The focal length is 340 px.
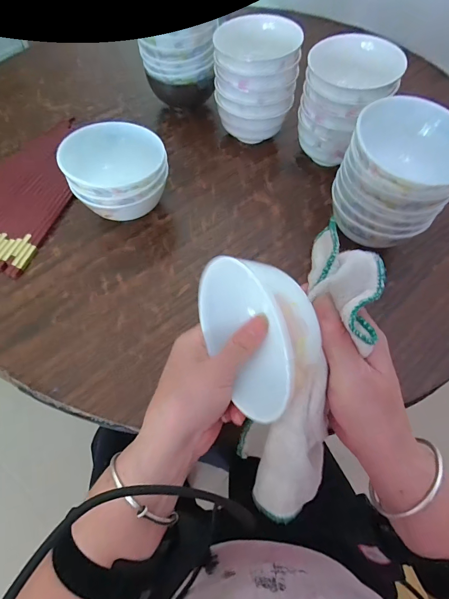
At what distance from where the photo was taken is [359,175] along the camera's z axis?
0.32 metres

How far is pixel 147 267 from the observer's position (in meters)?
0.39

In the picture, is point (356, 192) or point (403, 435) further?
point (356, 192)

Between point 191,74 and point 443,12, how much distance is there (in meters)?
0.46

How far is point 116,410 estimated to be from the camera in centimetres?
31.1

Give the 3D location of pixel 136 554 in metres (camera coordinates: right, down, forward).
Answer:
(-0.061, 0.176, 0.233)

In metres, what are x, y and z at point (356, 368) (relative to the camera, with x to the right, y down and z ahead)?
(0.086, 0.045, 0.219)

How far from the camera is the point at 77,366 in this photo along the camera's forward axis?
327 millimetres

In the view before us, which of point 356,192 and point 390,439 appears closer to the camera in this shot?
point 390,439

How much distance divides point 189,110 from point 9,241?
0.34m

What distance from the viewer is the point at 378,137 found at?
1.056 ft

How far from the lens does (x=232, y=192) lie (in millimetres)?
448

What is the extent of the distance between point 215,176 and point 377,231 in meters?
0.22

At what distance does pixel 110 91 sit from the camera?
0.56m

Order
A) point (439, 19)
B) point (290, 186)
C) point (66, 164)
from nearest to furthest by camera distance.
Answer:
point (66, 164) → point (290, 186) → point (439, 19)

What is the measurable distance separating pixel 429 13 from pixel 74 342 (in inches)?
30.60

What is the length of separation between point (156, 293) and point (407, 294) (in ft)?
0.91

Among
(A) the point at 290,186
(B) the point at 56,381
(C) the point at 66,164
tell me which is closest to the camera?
(B) the point at 56,381

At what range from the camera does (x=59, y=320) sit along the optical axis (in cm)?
35.2

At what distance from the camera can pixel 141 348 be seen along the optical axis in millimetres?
338

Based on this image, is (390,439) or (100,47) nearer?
(390,439)

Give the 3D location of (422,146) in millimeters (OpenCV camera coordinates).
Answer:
(191, -148, 325)

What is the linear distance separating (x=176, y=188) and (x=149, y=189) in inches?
3.42
